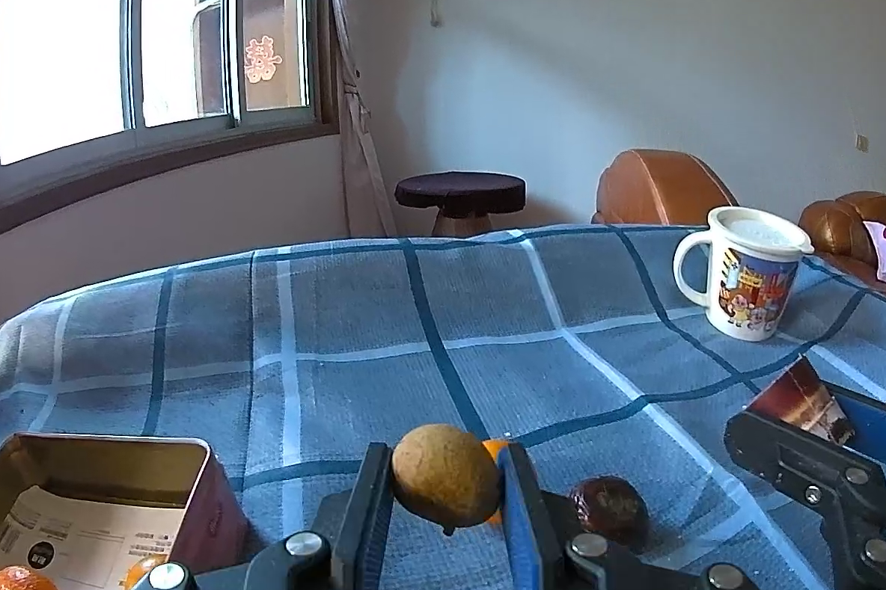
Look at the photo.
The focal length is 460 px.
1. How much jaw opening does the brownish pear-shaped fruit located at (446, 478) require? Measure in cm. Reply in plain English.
About 3 centimetres.
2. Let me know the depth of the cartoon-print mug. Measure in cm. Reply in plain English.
Depth: 29 centimetres.
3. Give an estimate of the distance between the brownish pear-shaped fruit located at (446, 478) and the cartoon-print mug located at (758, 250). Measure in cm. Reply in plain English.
About 33 centimetres, straight-line.
